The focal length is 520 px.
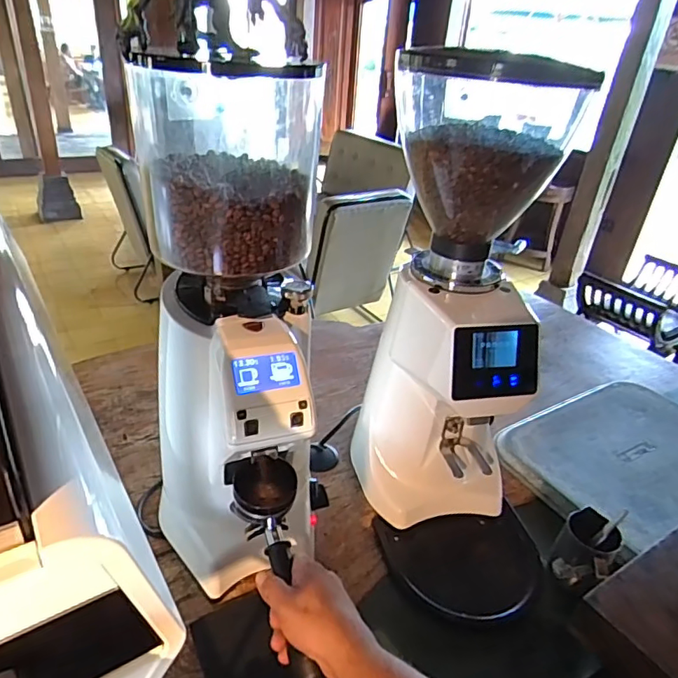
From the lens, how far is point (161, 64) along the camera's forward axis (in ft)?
1.40

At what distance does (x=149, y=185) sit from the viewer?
48.5cm

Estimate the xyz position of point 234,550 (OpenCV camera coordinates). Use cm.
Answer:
(-12.2, 24.8, 61.5)

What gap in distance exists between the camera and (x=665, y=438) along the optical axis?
928mm

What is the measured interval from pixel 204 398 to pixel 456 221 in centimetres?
34.9

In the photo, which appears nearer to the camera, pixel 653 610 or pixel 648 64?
pixel 653 610

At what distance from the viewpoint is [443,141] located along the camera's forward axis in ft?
1.78

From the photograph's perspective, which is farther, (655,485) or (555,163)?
(655,485)

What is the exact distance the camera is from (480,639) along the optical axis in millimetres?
622

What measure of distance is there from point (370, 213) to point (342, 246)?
7.26 inches

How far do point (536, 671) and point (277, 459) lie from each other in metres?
0.38

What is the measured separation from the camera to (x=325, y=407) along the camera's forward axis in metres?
0.97

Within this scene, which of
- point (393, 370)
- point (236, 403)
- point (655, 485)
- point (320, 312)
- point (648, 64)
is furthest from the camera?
point (320, 312)

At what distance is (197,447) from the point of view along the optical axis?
1.957 ft

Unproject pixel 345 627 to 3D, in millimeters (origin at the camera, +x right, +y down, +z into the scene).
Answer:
(6, 250, 454)

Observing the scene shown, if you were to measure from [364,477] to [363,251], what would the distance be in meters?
1.76

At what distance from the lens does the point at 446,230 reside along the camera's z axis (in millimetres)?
630

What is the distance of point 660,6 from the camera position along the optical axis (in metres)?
1.87

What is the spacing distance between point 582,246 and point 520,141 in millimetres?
2357

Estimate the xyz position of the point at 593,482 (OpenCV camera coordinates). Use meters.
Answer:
(0.402, 0.226, 0.828)

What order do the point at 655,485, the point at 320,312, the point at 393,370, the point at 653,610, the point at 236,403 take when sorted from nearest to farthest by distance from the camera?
the point at 236,403 → the point at 653,610 → the point at 393,370 → the point at 655,485 → the point at 320,312

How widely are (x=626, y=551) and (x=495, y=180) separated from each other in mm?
546

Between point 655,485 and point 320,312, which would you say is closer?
point 655,485
